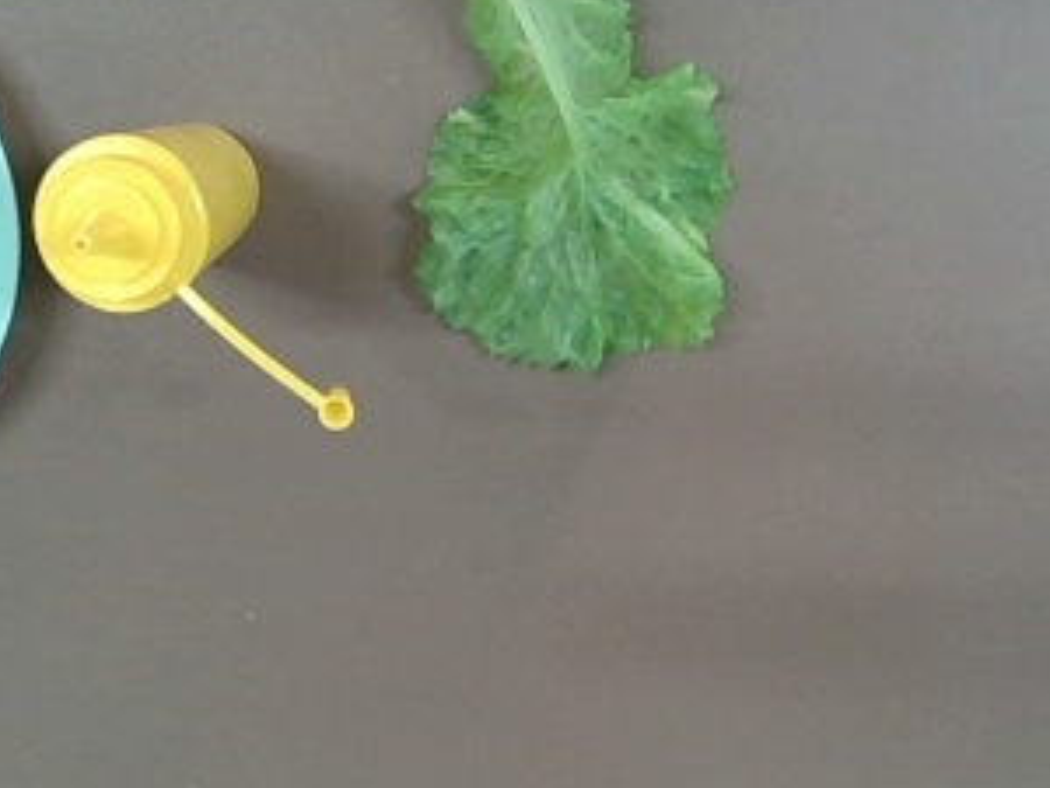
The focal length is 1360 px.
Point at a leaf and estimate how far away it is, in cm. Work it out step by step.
Position in the image: (568, 201)
Edges: (441, 126), (726, 164)
Apparent span = √((726 − 441)² + (164 − 126)²) = 288 px
True span ≈ 10.5 cm
Distance = focal length × true span / apparent span = 1360 × 10.5 / 288 = 49.6 cm
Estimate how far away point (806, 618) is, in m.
0.55
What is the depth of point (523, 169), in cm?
48.9
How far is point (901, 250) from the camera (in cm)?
50.7
